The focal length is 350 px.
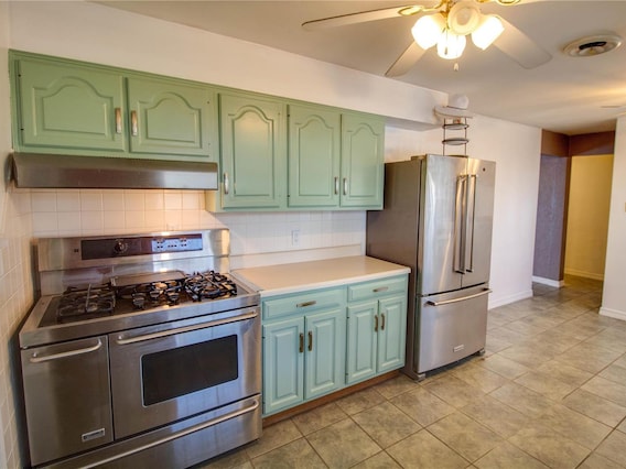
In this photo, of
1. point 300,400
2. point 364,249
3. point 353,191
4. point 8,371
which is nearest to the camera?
point 8,371

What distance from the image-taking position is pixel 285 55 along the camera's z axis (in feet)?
7.78

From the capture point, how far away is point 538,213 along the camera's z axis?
5.59 meters

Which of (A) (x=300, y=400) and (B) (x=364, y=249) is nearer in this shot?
(A) (x=300, y=400)

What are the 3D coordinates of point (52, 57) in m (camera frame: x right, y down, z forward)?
(-1.24, -0.84, 1.71)

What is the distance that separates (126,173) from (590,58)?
3.01m

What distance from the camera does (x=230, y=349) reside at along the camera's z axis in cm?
195

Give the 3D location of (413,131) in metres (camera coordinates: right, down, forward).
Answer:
(1.00, -1.02, 3.40)

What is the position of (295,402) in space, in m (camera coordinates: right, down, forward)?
(-0.11, 1.09, 2.26)

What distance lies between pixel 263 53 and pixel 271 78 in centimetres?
16

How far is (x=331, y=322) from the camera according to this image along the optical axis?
7.73ft

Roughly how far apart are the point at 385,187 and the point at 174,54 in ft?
5.91

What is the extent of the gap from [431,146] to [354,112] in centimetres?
129

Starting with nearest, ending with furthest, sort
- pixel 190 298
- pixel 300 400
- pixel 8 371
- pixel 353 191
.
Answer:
pixel 8 371, pixel 190 298, pixel 300 400, pixel 353 191

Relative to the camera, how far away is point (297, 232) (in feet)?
9.32

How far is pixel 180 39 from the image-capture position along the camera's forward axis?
2.03m

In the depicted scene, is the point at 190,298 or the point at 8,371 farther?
the point at 190,298

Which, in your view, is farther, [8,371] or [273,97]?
[273,97]

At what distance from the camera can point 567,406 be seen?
2.40 metres

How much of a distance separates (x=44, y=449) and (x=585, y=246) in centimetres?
748

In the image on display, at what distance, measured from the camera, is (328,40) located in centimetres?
217

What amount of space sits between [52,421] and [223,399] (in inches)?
29.7

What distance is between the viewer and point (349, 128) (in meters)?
2.64
